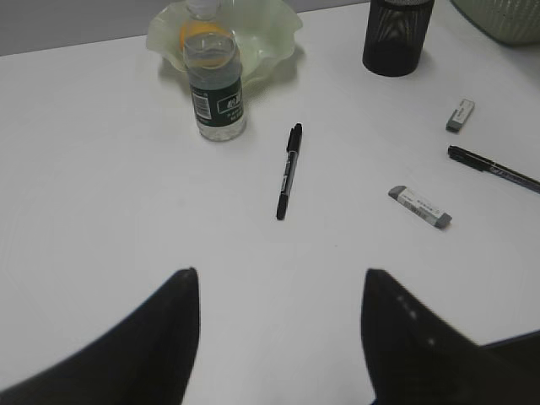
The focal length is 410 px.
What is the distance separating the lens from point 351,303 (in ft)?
1.194

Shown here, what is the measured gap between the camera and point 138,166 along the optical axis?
480mm

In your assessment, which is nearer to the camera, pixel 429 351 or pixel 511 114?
pixel 429 351

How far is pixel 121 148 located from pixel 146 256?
0.161 m

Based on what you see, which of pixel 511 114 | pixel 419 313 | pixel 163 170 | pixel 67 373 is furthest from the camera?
pixel 511 114

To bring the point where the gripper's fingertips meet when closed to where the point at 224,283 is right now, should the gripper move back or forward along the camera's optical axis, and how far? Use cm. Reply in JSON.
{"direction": "forward", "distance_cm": 26.0}

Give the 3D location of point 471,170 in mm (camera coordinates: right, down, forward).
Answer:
(220, -19, 457)

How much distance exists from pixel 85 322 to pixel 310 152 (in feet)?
0.945

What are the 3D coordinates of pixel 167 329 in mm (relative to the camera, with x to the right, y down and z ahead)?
(-22, 31, 90)

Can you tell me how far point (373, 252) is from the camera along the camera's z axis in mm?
395

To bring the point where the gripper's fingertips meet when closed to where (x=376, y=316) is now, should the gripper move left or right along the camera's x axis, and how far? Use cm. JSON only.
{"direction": "right", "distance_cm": 2.4}

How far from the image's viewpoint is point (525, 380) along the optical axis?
68mm

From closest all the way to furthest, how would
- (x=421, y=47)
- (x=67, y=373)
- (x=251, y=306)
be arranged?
(x=67, y=373)
(x=251, y=306)
(x=421, y=47)

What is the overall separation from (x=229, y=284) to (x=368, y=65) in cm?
37.2

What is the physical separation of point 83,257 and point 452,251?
352 mm

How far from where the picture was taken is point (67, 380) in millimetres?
67

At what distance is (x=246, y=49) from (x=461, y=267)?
0.431 m

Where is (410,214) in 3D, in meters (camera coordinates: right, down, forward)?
(0.142, 0.027, 0.422)

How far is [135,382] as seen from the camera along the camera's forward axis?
0.235ft

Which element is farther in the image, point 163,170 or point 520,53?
point 520,53

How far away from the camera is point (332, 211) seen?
16.86 inches

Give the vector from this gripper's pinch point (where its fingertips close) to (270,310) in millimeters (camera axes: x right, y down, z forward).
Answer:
(-3, 71, 242)

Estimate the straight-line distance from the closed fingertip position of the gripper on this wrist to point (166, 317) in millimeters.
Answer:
39

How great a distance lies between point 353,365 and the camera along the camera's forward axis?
0.330 m

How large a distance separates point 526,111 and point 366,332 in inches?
20.12

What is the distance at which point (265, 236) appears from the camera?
411 millimetres

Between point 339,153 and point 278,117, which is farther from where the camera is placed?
point 278,117
